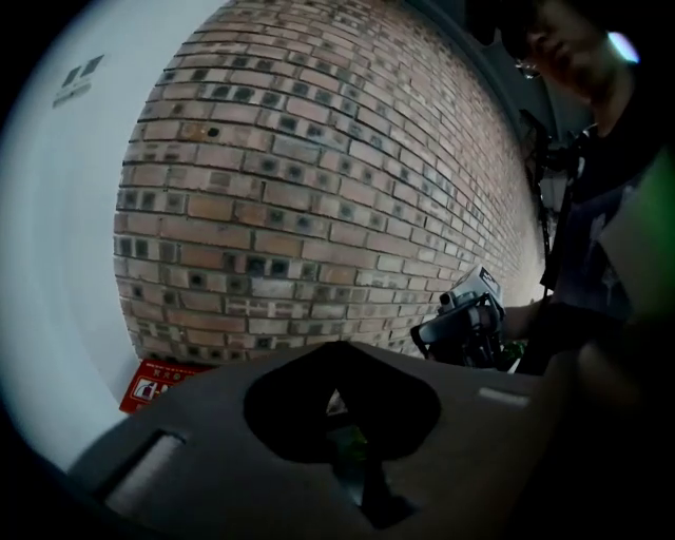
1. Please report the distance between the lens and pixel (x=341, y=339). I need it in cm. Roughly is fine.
Approx. 53 cm.
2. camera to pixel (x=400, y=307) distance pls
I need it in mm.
Approx. 609 mm.
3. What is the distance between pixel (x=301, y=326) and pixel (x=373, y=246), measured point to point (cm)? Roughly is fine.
Approx. 33 cm.
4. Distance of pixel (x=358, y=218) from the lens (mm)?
Approx. 442 mm.
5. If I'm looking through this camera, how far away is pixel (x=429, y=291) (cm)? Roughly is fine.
Approx. 66 cm.
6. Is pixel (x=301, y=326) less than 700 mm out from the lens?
Yes.
